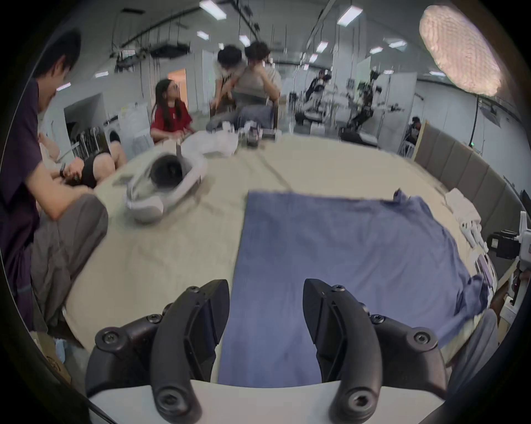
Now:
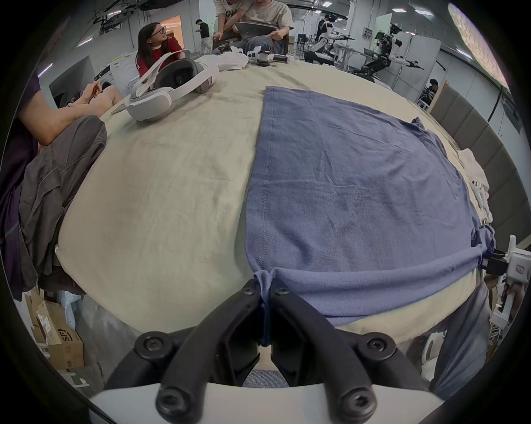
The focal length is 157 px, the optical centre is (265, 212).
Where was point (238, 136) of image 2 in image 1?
[219, 265]
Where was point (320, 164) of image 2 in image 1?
[286, 296]
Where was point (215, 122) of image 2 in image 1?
[200, 243]
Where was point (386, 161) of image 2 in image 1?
[356, 271]
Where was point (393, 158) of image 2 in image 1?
[365, 263]
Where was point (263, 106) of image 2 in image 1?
[243, 222]
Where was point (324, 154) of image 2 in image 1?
[291, 284]
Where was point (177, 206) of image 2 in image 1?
hidden
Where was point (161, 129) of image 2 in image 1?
[156, 239]
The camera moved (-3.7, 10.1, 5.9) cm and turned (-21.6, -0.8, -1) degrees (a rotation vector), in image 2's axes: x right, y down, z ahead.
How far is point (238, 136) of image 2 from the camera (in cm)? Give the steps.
Same point in image 1: (219, 265)
Lens distortion: too large to triangulate
Depth ≈ 20.6 cm
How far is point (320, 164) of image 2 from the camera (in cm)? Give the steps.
Same point in image 1: (286, 296)
Lens distortion: too large to triangulate
Depth ≈ 18.5 cm
